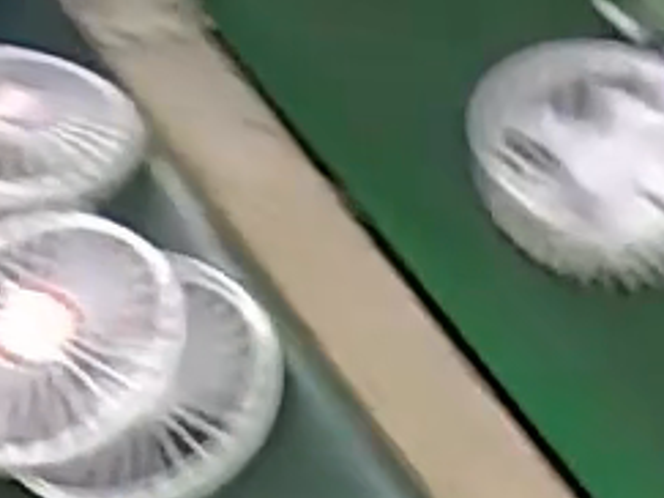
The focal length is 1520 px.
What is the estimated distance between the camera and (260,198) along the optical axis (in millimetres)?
564

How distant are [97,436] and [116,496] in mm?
19

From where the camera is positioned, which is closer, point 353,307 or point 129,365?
point 129,365

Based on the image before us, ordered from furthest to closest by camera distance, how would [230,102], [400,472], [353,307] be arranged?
[230,102] > [353,307] > [400,472]

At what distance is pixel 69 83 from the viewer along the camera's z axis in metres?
0.585

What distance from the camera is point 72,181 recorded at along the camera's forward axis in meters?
0.537

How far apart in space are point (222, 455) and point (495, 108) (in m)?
0.166

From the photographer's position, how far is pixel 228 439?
476 millimetres

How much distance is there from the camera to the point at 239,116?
0.584 m

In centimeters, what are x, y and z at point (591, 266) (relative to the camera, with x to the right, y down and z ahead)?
(9.1, 0.6, 52.9)

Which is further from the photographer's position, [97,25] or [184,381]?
[97,25]

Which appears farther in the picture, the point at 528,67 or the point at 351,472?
the point at 528,67

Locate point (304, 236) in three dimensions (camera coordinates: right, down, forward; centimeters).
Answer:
(-1.0, -0.4, 54.8)

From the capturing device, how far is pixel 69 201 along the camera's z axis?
525 millimetres

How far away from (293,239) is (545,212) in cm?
9.2

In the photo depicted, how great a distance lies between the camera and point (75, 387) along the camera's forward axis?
47.9 centimetres

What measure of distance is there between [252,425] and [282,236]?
3.63 inches

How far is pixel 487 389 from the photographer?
0.501 meters

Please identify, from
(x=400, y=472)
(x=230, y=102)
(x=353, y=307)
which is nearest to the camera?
(x=400, y=472)

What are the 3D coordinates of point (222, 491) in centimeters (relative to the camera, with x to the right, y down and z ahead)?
(-3.4, 7.5, 47.6)

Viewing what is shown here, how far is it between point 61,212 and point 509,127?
164 mm

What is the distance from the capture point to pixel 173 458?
0.473m
